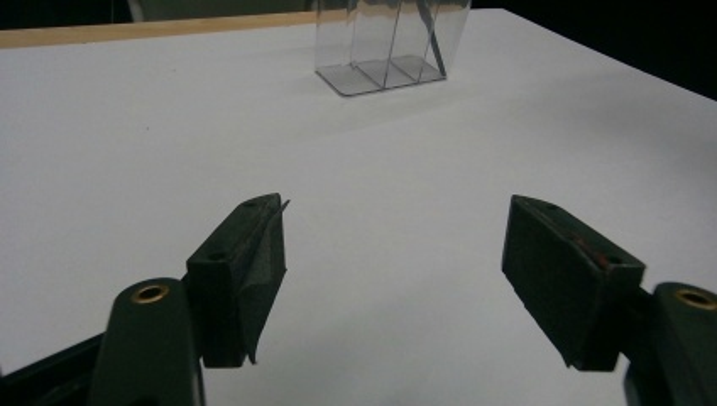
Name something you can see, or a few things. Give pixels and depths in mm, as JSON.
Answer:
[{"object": "organizer", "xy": [389, 46], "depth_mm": 310}]

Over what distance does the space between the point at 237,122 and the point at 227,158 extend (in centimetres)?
4.3

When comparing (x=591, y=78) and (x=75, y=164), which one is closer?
(x=75, y=164)

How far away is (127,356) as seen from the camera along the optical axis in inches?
2.07

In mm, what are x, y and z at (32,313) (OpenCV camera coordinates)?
(-139, 47, 156)

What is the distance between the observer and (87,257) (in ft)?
0.585

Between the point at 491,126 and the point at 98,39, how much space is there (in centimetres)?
40.6

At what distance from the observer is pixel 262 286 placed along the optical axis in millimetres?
82

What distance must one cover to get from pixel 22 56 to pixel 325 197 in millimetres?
287

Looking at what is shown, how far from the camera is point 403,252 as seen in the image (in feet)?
0.685

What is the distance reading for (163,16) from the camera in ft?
4.840

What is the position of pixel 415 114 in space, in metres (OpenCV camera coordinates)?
(0.049, -0.078, 0.323)

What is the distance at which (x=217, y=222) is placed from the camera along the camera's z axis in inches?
8.09

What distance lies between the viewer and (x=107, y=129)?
0.249 m

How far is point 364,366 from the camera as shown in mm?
160

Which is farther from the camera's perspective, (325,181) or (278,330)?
(325,181)

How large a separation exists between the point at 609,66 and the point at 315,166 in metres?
0.462

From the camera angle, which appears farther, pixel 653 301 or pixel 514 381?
pixel 514 381
